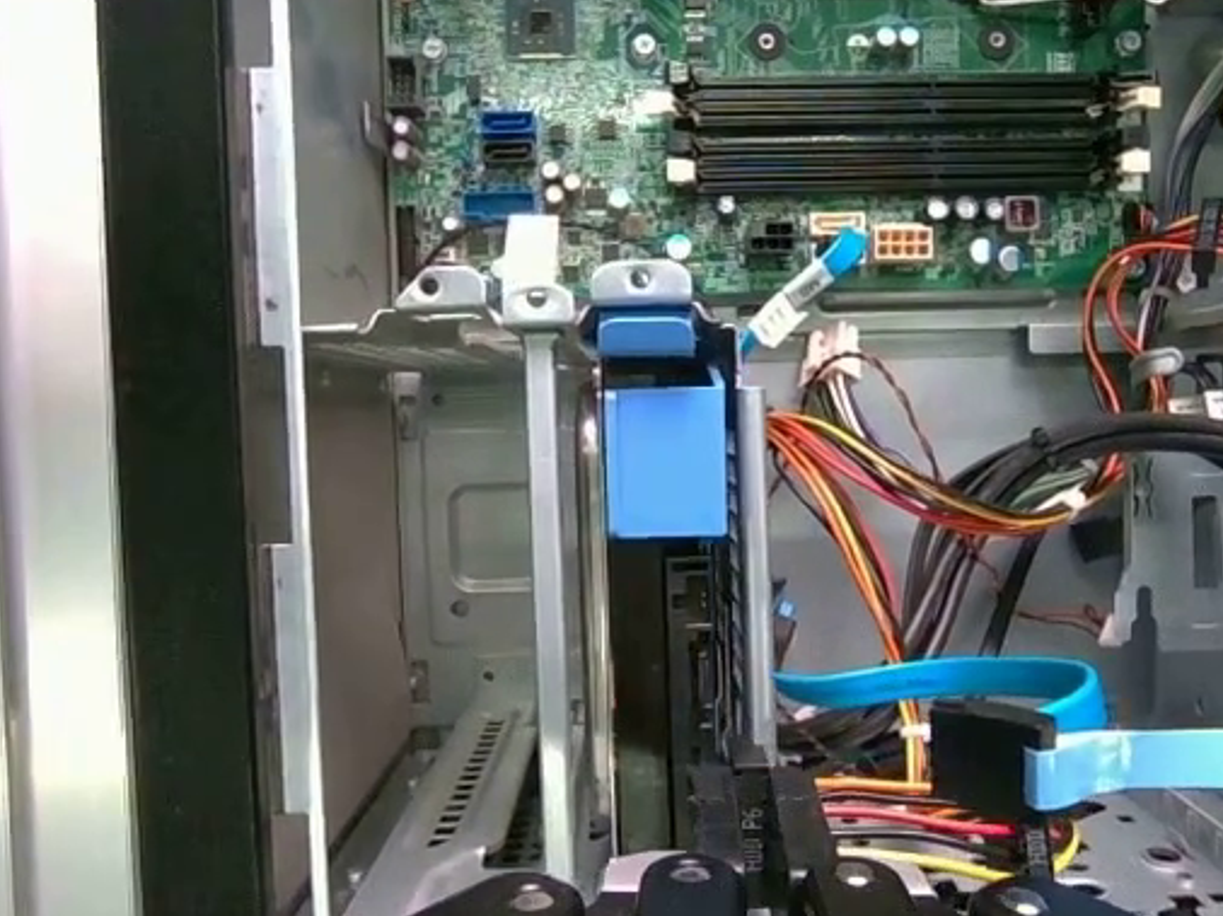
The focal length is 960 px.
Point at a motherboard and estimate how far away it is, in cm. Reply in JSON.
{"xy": [716, 54], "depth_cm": 30.8}
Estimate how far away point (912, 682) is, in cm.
21.5
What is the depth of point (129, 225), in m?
0.147
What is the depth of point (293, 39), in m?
0.227
